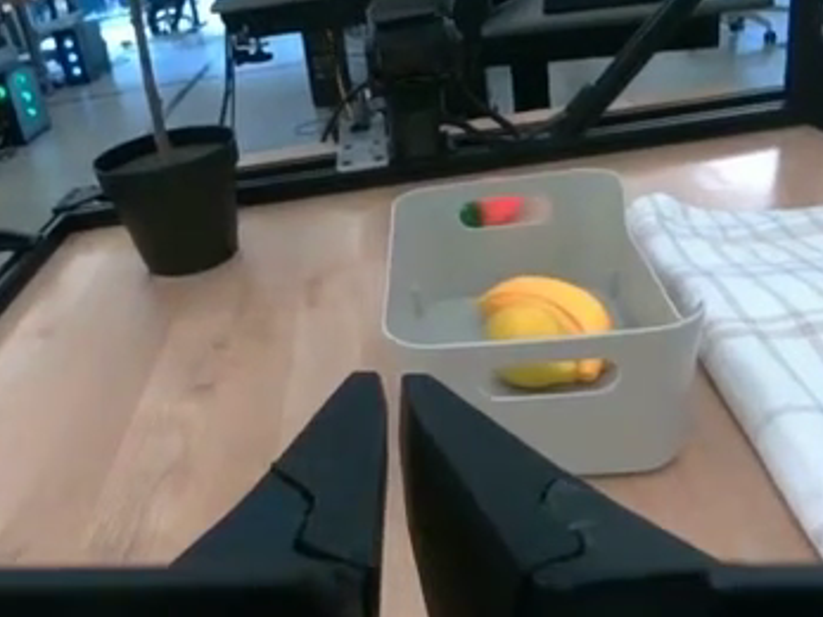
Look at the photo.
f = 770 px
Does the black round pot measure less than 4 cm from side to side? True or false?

false

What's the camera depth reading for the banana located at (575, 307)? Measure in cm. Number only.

42.0

